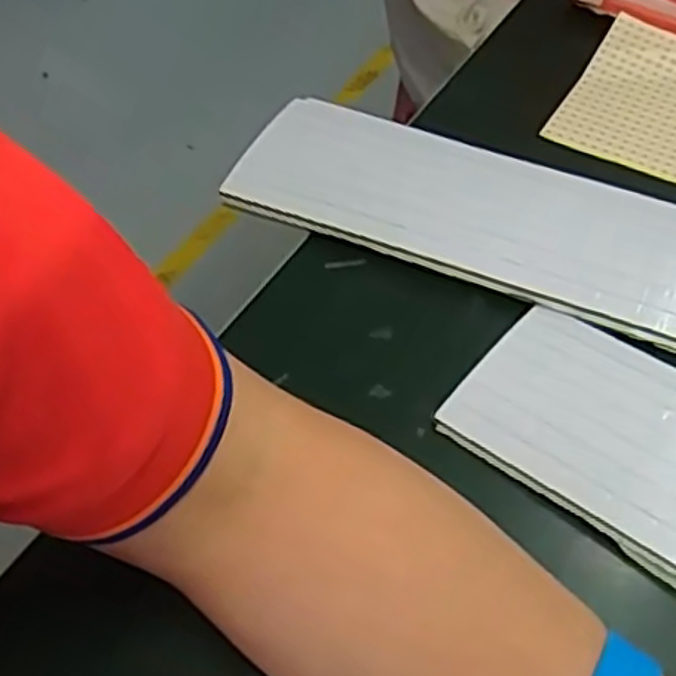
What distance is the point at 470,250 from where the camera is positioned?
0.429 metres

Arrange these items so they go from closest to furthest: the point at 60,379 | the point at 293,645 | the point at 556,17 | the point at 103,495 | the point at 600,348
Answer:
the point at 60,379 → the point at 103,495 → the point at 293,645 → the point at 600,348 → the point at 556,17

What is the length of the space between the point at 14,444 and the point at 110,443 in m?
0.024

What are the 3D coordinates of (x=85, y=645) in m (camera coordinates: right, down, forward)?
(-0.093, 0.114, 0.338)

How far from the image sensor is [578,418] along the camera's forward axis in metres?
0.373

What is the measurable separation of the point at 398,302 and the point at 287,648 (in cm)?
19.1

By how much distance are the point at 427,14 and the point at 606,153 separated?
37.3cm

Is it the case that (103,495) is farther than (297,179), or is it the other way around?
(297,179)

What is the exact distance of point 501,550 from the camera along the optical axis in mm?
287

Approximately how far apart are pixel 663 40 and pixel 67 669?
489mm

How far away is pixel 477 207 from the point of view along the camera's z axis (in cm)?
44.9

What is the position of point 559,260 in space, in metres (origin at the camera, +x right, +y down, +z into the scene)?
(0.108, -0.038, 0.423)

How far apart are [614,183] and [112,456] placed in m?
0.325

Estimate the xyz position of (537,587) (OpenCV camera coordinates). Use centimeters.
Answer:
(6.4, 8.0, 27.9)

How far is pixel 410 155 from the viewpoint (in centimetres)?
48.2

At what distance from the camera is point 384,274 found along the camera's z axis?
0.444 m

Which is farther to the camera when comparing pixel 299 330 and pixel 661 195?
pixel 661 195

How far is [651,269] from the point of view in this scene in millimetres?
416

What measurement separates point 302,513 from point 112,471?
6.6 centimetres

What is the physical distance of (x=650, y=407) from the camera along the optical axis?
0.375m

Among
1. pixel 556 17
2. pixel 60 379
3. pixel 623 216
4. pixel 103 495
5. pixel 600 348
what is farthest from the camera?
pixel 556 17

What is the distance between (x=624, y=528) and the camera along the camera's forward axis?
339mm

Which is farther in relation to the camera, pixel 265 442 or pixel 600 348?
pixel 600 348
